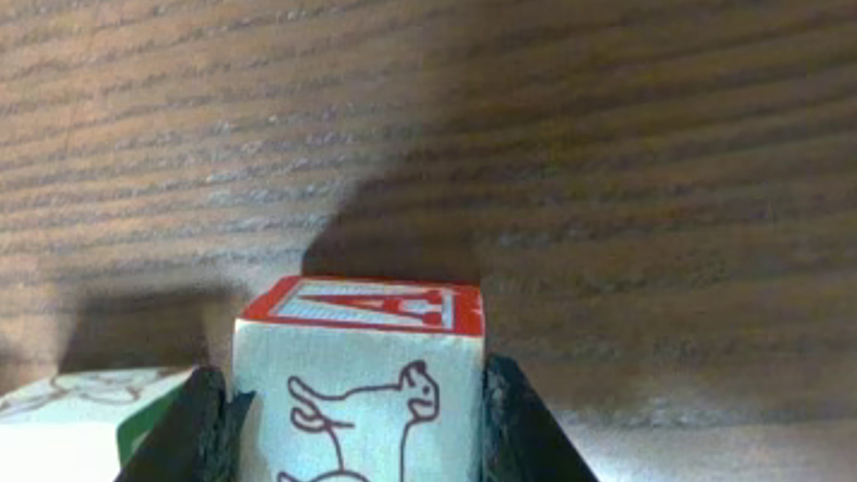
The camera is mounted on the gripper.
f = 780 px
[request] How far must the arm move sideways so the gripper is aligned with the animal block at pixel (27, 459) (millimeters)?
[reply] It's 42 mm left.
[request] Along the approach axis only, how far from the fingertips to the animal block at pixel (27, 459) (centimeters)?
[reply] Approx. 0.5 cm.
